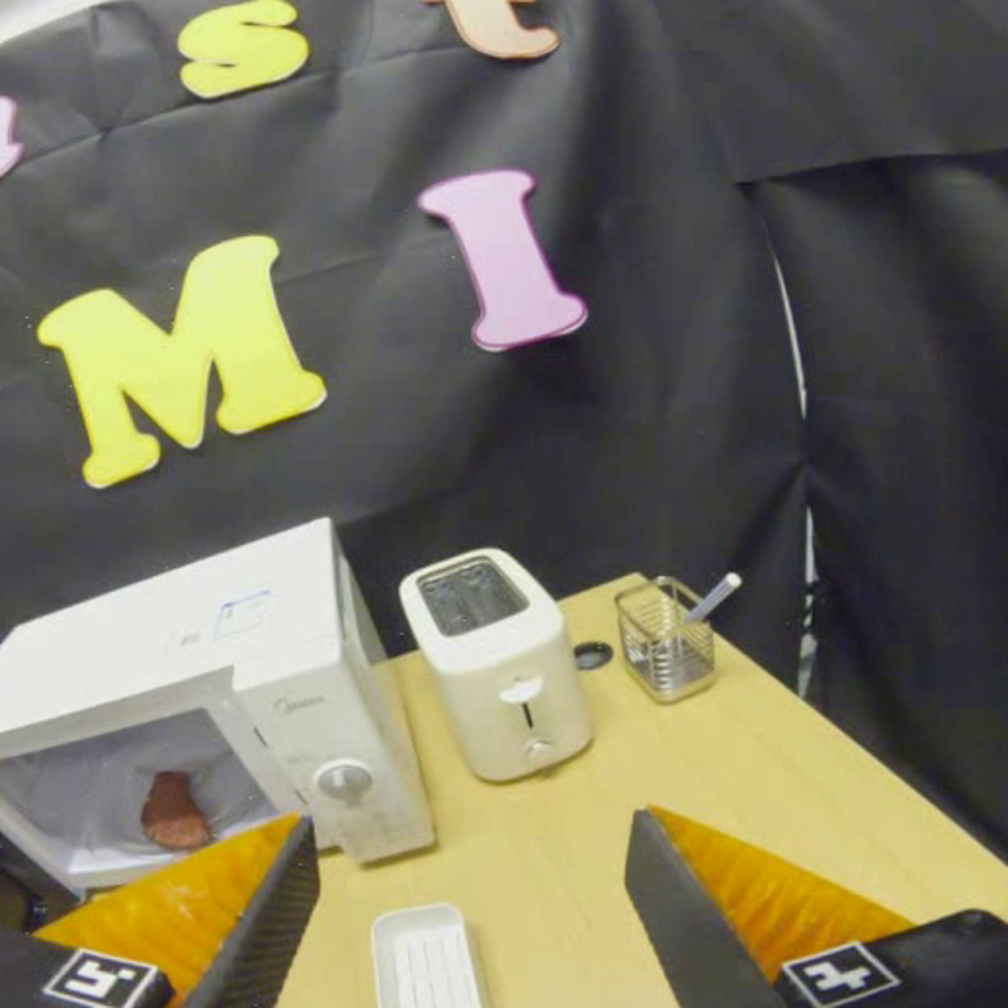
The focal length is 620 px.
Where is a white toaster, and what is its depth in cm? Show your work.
Location: (493, 661)
Opposite edges: (439, 687), (566, 637)
Apparent size = sqrt((566 - 439)^2 + (687 - 637)^2) = 136 px
Real size: about 11.6 cm
Depth = focal length * real size / apparent size = 620 * 11.6 / 136 = 52.9 cm
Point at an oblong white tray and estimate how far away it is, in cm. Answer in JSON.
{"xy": [432, 983], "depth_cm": 36.0}
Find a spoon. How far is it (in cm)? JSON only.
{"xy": [719, 596], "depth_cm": 52.7}
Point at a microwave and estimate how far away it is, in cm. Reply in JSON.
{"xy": [225, 647], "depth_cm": 43.6}
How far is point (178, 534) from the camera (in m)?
0.84
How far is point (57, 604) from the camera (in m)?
0.81
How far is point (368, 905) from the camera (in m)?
0.45
